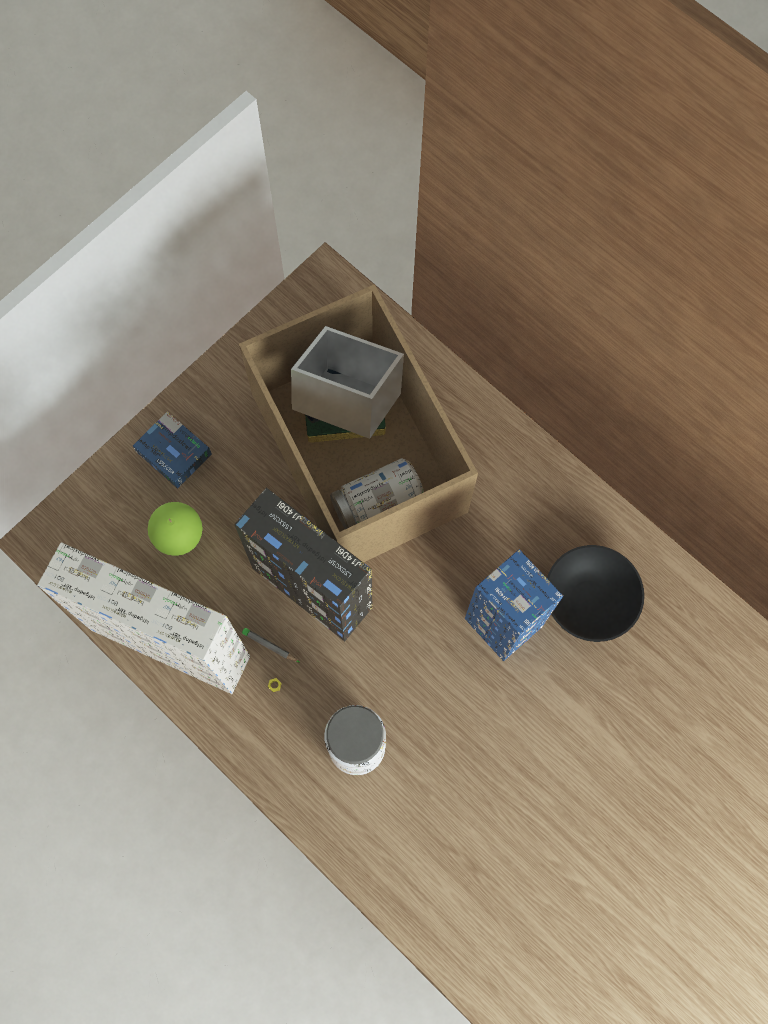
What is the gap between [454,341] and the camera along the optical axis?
2.298 metres

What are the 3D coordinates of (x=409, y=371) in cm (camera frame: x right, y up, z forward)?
(3.4, 18.9, 154.5)

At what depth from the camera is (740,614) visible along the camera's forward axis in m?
1.586

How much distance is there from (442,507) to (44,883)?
134.0cm

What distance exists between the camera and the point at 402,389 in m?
1.640

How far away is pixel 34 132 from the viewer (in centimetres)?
285.8

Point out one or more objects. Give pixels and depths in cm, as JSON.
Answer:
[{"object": "box", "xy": [306, 564], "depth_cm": 138.0}]

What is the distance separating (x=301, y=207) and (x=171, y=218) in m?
1.218

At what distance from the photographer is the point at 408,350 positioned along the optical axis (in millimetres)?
1516

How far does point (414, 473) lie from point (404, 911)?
1.883 feet

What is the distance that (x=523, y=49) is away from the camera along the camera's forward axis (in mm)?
1440

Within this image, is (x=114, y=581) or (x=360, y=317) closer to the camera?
(x=114, y=581)

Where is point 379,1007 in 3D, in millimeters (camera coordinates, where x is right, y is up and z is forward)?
(-9, -978, 2264)

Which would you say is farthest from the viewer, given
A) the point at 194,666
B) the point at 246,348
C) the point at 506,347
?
the point at 506,347

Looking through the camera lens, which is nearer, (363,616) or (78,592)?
(78,592)

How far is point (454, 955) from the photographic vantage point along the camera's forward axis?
1453 millimetres

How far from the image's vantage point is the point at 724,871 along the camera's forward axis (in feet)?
4.872

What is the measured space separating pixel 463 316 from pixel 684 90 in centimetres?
91.9
